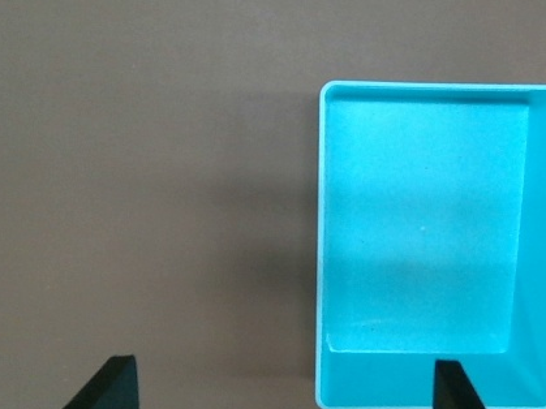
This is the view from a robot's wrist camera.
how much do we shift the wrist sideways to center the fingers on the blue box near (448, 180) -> Right by 15.4 centimeters
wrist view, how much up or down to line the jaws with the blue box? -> Up by 2.4 centimeters
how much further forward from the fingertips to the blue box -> 40.2 centimeters
